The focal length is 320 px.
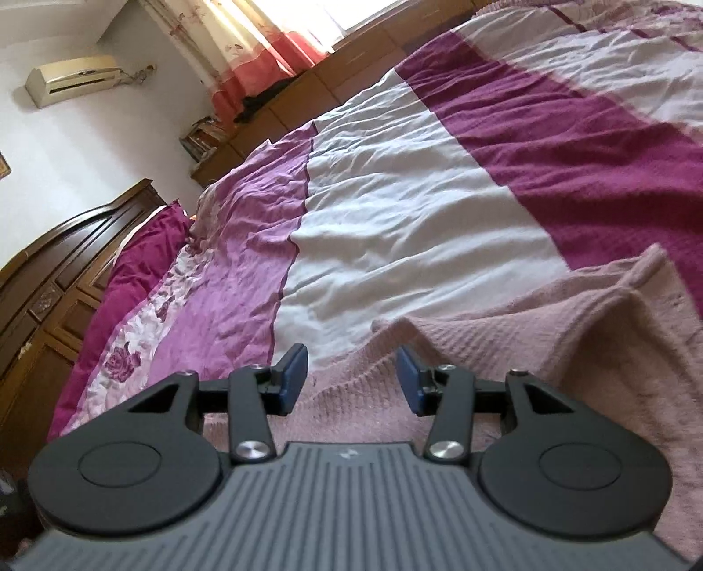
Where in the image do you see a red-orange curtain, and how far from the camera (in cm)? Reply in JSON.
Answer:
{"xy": [263, 57], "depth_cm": 188.5}

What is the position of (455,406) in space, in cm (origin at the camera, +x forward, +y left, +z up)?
(7.2, -2.5, -3.2)

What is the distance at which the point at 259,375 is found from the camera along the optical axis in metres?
0.094

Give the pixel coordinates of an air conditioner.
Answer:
(73, 79)

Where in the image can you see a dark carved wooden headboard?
[66,268]

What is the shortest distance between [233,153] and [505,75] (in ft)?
6.711

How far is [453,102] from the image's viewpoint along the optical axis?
46.8cm

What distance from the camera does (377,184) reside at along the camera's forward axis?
455 mm

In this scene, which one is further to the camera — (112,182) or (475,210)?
(112,182)

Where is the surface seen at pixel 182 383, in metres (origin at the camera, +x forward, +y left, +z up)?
(0.079, 0.046, -0.030)

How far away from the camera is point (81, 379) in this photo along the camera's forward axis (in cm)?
59.8

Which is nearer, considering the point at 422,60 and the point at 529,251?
the point at 529,251

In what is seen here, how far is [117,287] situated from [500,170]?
1085 mm

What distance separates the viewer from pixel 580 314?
0.348 feet

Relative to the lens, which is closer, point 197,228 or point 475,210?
point 475,210

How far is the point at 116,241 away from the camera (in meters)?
1.335

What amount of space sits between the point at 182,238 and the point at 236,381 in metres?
1.217

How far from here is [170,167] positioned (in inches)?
79.88

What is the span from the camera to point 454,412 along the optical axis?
7.0 centimetres

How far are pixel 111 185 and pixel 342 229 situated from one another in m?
1.816
